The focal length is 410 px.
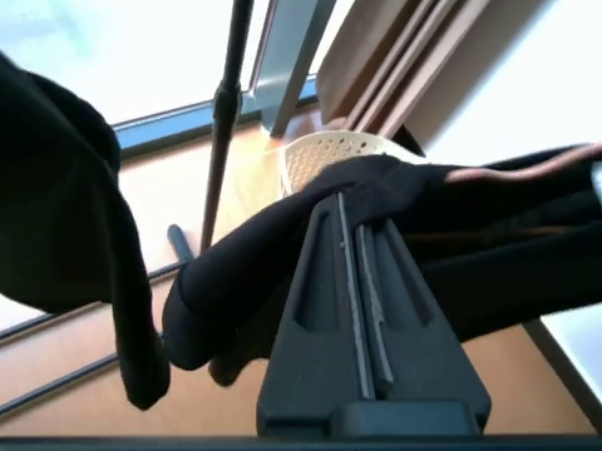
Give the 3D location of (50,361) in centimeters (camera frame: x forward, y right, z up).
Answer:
(103.8, -62.9, -34.3)

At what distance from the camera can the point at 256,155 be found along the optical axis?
1.462 m

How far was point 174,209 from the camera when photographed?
4.234 ft

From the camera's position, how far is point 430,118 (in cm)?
148.5

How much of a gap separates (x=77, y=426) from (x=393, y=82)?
1.260 meters

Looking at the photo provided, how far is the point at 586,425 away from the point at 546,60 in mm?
1154

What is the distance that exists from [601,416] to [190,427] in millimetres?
1269

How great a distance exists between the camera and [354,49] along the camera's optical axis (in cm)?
122.0

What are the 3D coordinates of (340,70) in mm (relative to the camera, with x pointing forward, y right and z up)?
(1314, 128, 505)

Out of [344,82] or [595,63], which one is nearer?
[595,63]

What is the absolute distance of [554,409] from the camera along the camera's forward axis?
127.6cm

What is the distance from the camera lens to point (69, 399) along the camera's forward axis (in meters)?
1.015

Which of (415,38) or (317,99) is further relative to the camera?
(317,99)

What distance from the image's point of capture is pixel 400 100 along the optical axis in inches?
50.69

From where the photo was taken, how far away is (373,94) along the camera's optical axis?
132.2 cm

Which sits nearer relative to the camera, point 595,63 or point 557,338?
point 595,63

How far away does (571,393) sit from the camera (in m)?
1.316

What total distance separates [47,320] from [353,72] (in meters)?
1.116

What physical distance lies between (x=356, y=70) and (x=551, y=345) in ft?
3.653

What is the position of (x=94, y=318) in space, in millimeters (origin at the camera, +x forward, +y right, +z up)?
(1102, -552, -250)

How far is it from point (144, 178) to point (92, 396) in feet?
2.123
